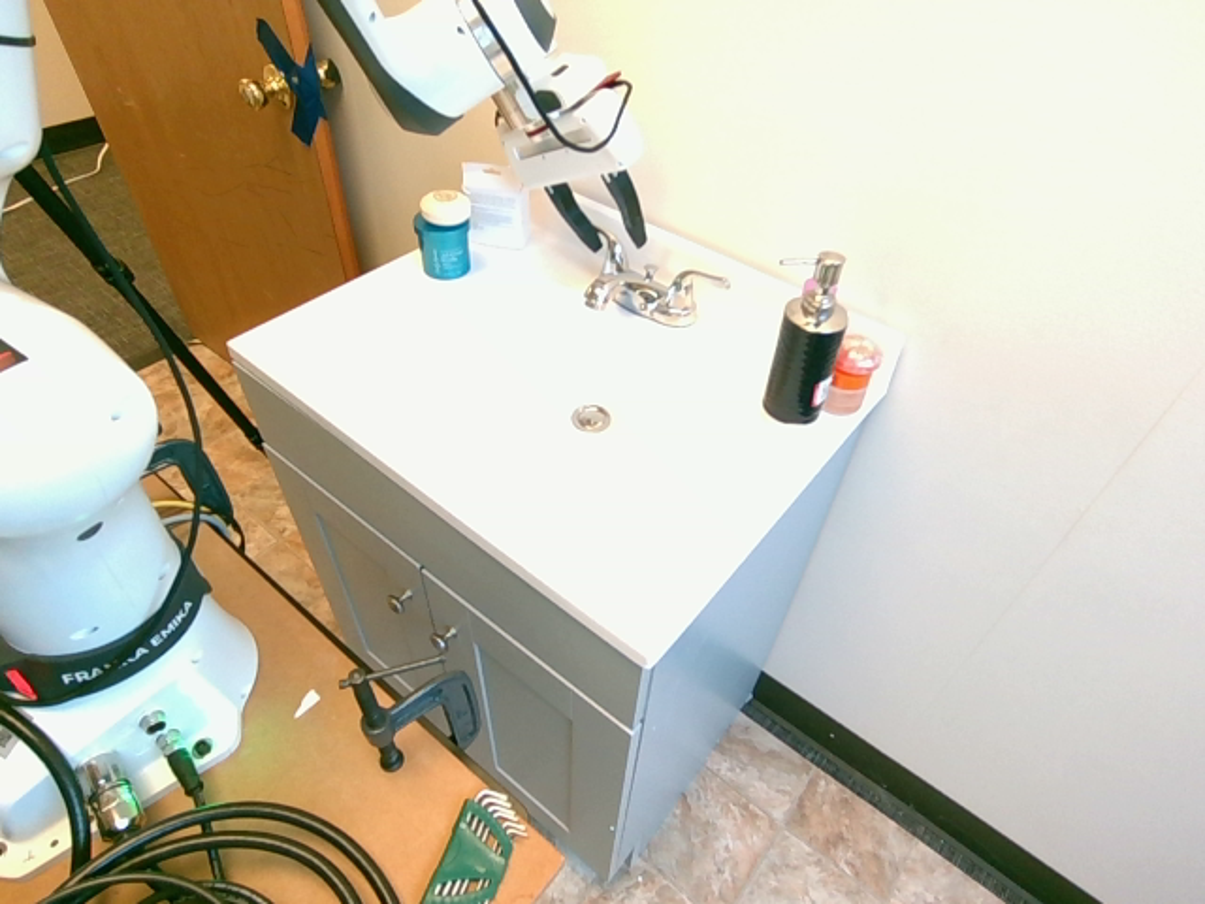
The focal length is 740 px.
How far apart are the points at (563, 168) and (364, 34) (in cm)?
26.9
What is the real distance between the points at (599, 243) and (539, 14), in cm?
29.6
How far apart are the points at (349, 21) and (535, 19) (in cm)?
16.2
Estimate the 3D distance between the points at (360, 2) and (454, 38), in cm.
9.1
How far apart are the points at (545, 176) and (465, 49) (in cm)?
21.7
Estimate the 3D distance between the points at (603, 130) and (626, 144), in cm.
2.8
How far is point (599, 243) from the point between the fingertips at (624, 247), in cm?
4.2
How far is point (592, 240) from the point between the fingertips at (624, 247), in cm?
4.6
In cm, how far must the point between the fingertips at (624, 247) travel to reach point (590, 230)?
5.1
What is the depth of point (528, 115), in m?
0.775
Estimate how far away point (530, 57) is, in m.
0.686
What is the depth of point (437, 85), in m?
0.675
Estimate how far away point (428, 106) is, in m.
0.687
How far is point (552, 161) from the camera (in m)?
0.838
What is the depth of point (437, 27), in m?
0.655
